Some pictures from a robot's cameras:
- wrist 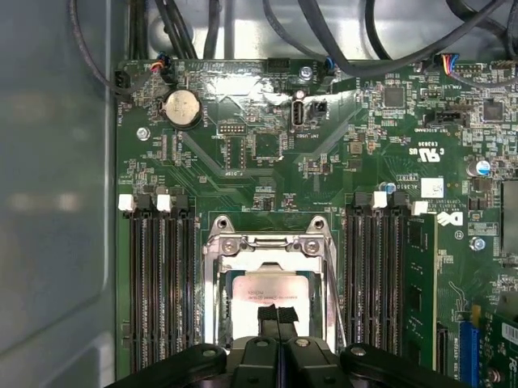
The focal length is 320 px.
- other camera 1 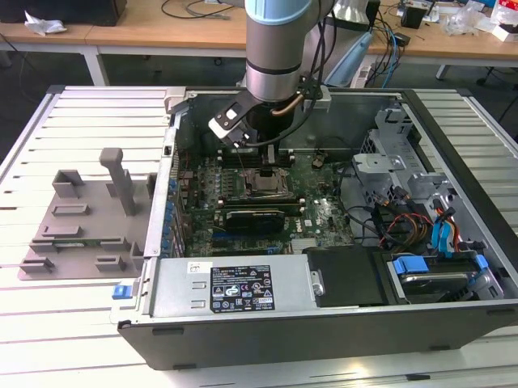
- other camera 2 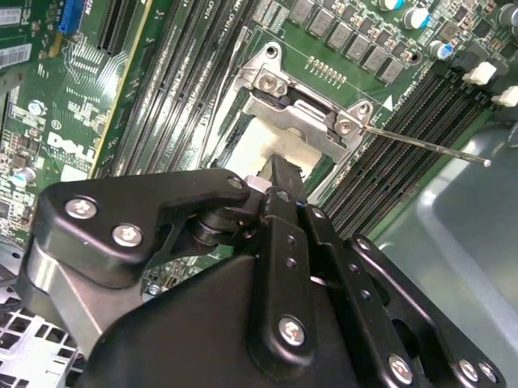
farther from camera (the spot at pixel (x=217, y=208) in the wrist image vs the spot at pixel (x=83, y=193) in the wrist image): the spot at pixel (x=217, y=208) in the wrist image
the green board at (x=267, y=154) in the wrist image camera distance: 0.188 m
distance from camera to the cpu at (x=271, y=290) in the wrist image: 0.179 m
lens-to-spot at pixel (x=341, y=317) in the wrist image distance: 0.186 m
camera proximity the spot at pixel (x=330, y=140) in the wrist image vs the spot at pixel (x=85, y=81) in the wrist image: the spot at pixel (x=85, y=81) in the wrist image
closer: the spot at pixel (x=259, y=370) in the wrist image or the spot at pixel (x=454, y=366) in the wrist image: the spot at pixel (x=259, y=370) in the wrist image
